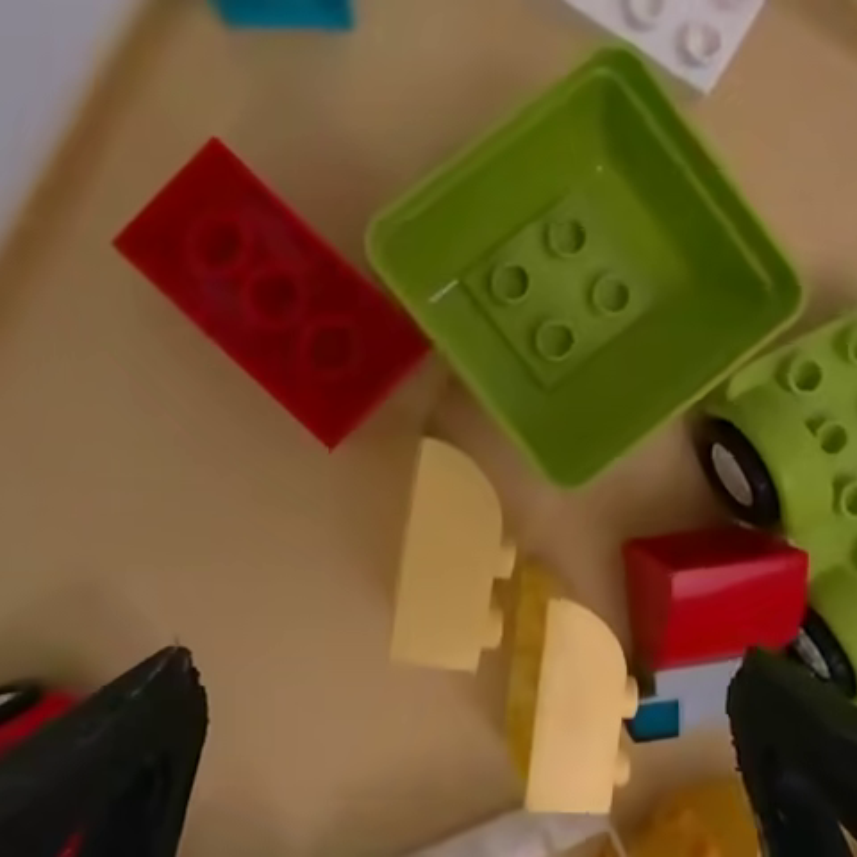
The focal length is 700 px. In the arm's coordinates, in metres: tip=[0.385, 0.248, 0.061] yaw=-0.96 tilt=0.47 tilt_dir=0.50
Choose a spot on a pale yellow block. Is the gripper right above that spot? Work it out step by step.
Pale yellow block: at (456, 552)
Where the gripper would land: (446, 597)
Error right in the picture ≈ 0.002 m
Error up in the picture ≈ 0.010 m
Picture right, in the arm's axes = (cos(yaw), sin(yaw)) = (cos(-0.96), sin(-0.96)) = (0.574, -0.819)
Picture up, in the arm's axes = (-sin(yaw), cos(yaw)) = (0.819, 0.574)
Move = error right * picture right + error up * picture up = 0.002 * (0.574, -0.819) + 0.010 * (0.819, 0.574) = (0.009, 0.004) m
New position = tip + move = (0.385, 0.248) + (0.009, 0.004) = (0.394, 0.252) m
Distance to move = sqrt(0.009^2 + 0.004^2) = 0.010 m
Lined up (within 0.02 m)? 0.010 < 0.02, so yes
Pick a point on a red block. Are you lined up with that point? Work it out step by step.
Red block: at (241, 266)
Where the gripper would land: (446, 597)
Error right in the picture ≈ -0.045 m
Error up in the picture ≈ 0.073 m
Picture right, in the arm's axes = (cos(yaw), sin(yaw)) = (cos(-0.96), sin(-0.96)) = (0.574, -0.819)
Picture up, in the arm's axes = (-sin(yaw), cos(yaw)) = (0.819, 0.574)
Move = error right * picture right + error up * picture up = -0.045 * (0.574, -0.819) + 0.073 * (0.819, 0.574) = (0.034, 0.079) m
New position = tip + move = (0.385, 0.248) + (0.034, 0.079) = (0.419, 0.327) m
Distance to move = sqrt(0.034^2 + 0.079^2) = 0.086 m
Lined up (within 0.02 m)? 0.086 >= 0.02, so no
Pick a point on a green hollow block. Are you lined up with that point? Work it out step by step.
Green hollow block: at (582, 263)
Where the gripper would land: (446, 597)
Error right in the picture ≈ 0.032 m
Error up in the picture ≈ 0.075 m
Picture right, in the arm's axes = (cos(yaw), sin(yaw)) = (cos(-0.96), sin(-0.96)) = (0.574, -0.819)
Picture up, in the arm's axes = (-sin(yaw), cos(yaw)) = (0.819, 0.574)
Move = error right * picture right + error up * picture up = 0.032 * (0.574, -0.819) + 0.075 * (0.819, 0.574) = (0.080, 0.017) m
New position = tip + move = (0.385, 0.248) + (0.080, 0.017) = (0.465, 0.265) m
Distance to move = sqrt(0.080^2 + 0.017^2) = 0.082 m
Lined up (within 0.02 m)? 0.082 >= 0.02, so no
